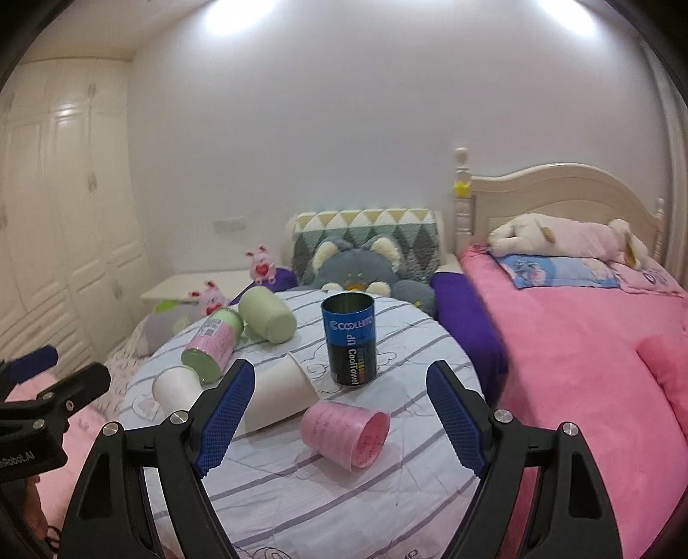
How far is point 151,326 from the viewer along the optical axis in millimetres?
1167

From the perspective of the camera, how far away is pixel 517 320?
0.662 meters

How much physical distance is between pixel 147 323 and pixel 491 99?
215.3 cm

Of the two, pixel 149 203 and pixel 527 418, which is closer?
pixel 527 418

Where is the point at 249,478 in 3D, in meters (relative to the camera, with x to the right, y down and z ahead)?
(-0.092, 0.191, 0.214)

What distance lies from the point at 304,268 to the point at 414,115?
0.925 metres

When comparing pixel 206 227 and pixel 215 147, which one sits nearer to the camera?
pixel 215 147

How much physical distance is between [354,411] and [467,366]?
0.209 metres

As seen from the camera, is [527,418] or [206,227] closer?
[527,418]

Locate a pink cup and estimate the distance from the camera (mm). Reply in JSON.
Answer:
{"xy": [347, 434], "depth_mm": 209}

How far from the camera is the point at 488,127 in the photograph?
0.942 m

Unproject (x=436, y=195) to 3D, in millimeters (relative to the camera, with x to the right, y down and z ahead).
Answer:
(480, -485, 1171)

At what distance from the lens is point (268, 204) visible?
139.3 cm

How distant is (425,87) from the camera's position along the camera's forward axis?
92.8 centimetres

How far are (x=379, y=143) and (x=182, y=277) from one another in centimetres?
157.6

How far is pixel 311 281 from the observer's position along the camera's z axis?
1147mm

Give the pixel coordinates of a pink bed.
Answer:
(580, 365)

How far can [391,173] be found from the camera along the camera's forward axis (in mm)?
1175

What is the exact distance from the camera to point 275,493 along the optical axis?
0.656 feet
